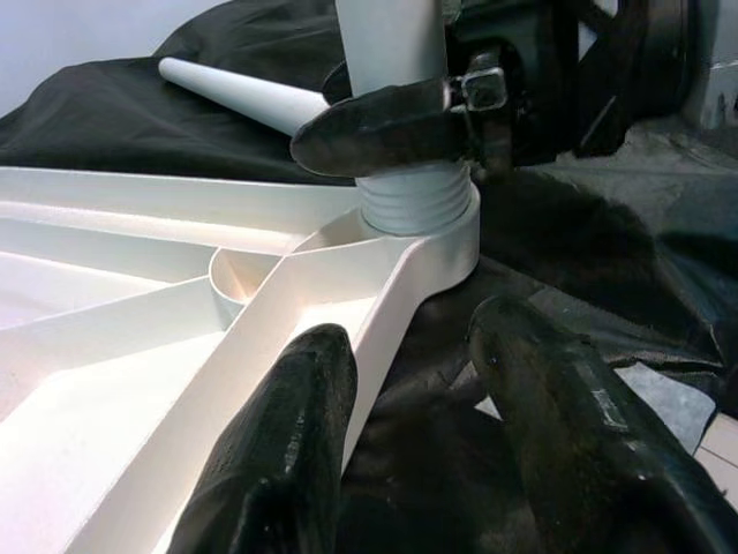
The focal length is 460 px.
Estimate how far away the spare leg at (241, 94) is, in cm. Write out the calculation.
Actual size ≈ 2.9 cm
Opposite edges: (237, 112), (246, 75)
Size in the image = sqrt((246 - 237)^2 + (112 - 75)^2) = 38 px
Depth = focal length * actual size / size in the image = 460 * 2.9 / 38 = 35.1 cm
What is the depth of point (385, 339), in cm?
16.6
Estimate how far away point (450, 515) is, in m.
0.138
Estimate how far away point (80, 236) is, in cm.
24.9
